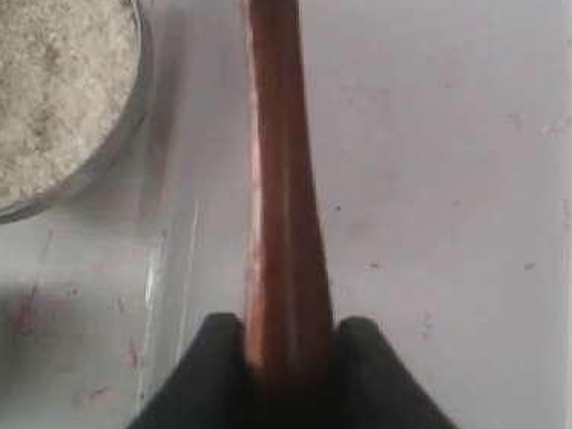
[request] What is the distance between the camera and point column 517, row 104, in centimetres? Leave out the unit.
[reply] 35.3
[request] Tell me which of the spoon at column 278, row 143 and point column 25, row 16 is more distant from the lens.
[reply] point column 25, row 16
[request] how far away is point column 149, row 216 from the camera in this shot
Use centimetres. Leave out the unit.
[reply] 35.5
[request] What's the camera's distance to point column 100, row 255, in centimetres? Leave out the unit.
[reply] 35.2
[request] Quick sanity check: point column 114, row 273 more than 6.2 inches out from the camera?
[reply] yes
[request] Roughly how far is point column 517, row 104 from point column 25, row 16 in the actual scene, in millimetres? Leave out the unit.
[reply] 231
